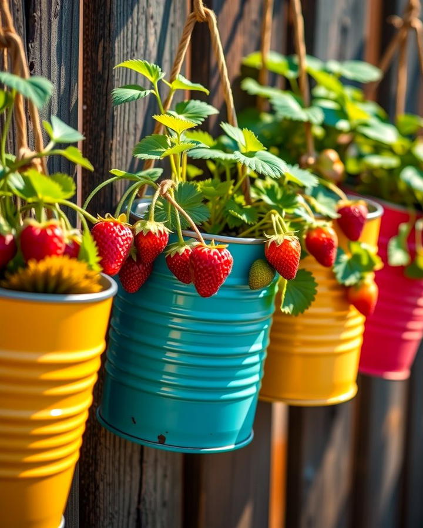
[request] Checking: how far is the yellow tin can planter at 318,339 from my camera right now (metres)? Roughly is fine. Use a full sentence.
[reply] The camera sees the yellow tin can planter at 318,339 at a depth of 0.89 m.
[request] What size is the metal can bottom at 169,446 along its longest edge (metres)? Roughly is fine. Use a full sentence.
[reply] The overall length of the metal can bottom at 169,446 works out to 0.11 m.
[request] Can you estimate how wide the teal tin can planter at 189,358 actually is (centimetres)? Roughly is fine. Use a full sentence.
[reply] The width of the teal tin can planter at 189,358 is 12 cm.
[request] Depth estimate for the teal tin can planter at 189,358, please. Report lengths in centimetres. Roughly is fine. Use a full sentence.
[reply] In this image, the depth of the teal tin can planter at 189,358 is roughly 77 cm.
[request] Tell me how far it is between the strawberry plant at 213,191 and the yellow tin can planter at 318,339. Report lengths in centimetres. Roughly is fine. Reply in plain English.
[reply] Straight-line distance, the strawberry plant at 213,191 to the yellow tin can planter at 318,339: 17 cm.
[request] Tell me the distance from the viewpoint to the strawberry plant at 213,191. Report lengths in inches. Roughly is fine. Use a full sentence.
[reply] From the lens, the strawberry plant at 213,191 is about 31 in away.
